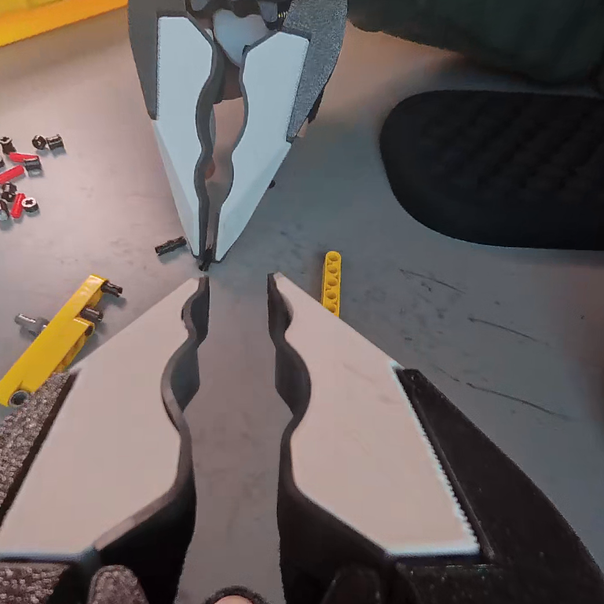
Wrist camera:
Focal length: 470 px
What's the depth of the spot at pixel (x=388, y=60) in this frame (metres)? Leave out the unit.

0.382

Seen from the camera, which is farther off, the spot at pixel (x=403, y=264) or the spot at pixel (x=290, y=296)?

spot at pixel (x=403, y=264)

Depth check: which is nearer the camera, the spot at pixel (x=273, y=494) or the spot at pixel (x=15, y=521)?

spot at pixel (x=15, y=521)

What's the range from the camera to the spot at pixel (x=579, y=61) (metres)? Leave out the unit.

0.333

